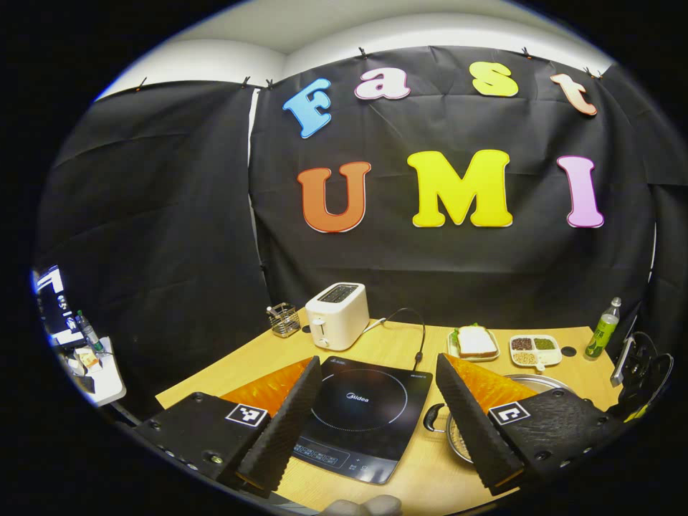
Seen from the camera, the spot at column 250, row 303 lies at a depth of 95.5 cm.
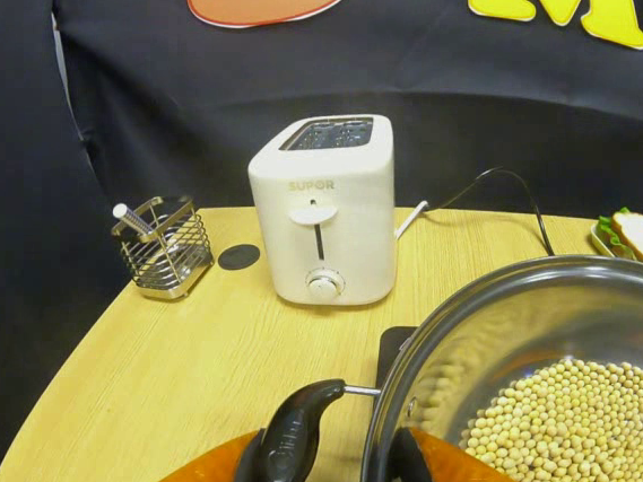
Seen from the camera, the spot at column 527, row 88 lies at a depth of 44.8 cm.
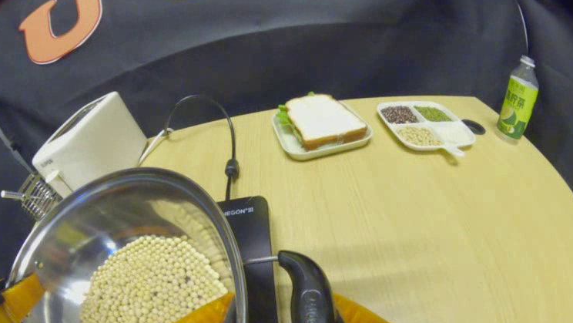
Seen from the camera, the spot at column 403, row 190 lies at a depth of 30.3 cm.
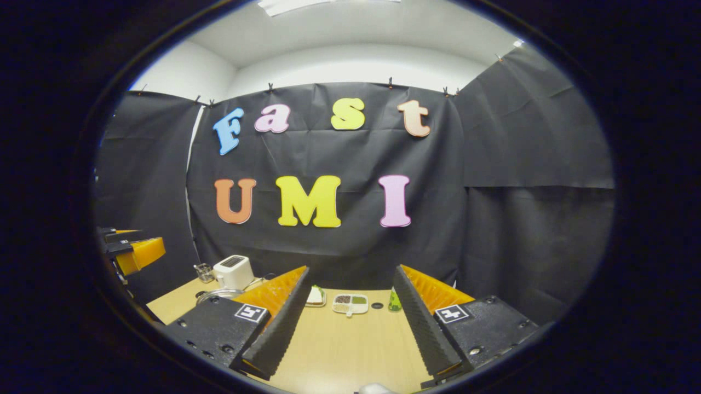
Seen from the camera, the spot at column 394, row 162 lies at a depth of 91.7 cm.
